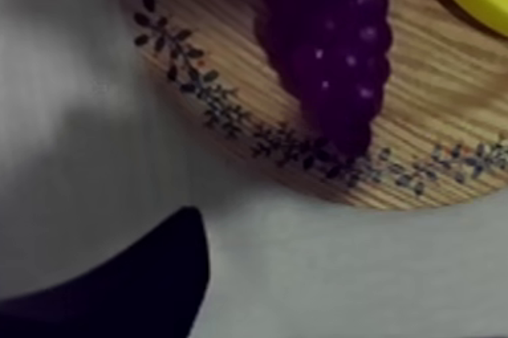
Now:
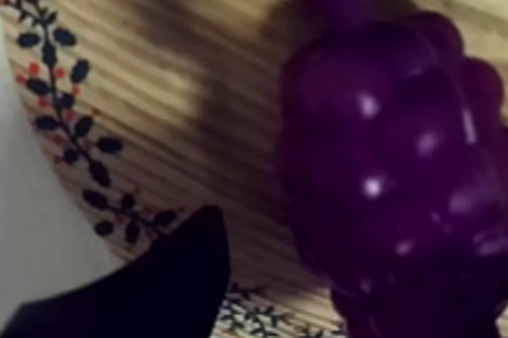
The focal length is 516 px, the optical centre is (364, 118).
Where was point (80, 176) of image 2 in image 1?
[135, 4]
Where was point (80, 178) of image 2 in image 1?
[134, 5]
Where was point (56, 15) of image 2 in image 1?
out of view
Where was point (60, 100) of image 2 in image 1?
out of view
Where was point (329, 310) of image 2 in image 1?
[277, 113]
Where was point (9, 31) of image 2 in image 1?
out of view
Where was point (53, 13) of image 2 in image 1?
out of view
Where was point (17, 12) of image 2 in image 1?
out of view
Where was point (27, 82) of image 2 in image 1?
out of view
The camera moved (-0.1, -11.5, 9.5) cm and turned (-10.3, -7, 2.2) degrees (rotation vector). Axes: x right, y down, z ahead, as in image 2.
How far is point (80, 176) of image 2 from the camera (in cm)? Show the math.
Same point in image 1: (135, 4)
Lens distortion: too large to triangulate
Estimated depth ~ 14.1 cm
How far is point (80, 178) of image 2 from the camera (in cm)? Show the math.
Same point in image 1: (134, 5)
Lens distortion: too large to triangulate
Estimated depth ~ 14.2 cm
